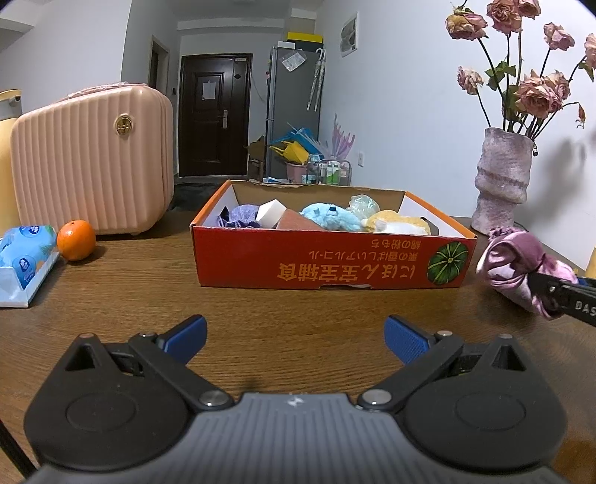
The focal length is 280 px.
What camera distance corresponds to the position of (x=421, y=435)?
0.143 feet

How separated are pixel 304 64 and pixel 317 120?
25.31 inches

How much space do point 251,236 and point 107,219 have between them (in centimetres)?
27.0

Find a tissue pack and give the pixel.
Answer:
(22,260)

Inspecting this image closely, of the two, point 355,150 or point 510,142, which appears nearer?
point 510,142

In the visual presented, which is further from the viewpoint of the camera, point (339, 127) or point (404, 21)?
point (339, 127)

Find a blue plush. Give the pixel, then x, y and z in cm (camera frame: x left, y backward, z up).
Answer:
(329, 216), at (-4.4, -37.1, 4.4)

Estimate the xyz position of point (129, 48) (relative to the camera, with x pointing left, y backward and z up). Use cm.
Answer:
(160.4, -177.9, 191.7)

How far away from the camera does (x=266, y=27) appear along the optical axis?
3.38m

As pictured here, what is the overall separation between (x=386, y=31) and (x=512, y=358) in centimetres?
183.6

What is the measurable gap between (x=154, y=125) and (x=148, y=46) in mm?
3240

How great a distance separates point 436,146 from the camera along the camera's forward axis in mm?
1029

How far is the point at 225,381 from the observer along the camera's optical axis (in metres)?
0.18

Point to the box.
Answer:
[331,257]

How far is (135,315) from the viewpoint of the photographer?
0.771 feet

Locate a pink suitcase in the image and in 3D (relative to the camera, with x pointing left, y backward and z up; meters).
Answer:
(93,164), at (0.302, -0.319, 0.126)

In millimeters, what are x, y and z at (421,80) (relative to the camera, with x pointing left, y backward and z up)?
(-590, -1045, 791)

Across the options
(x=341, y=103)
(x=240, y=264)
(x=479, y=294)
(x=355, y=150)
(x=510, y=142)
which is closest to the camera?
(x=240, y=264)

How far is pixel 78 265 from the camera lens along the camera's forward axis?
11.86 inches

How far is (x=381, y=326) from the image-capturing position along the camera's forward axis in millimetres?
251

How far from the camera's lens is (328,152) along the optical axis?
248.3 centimetres
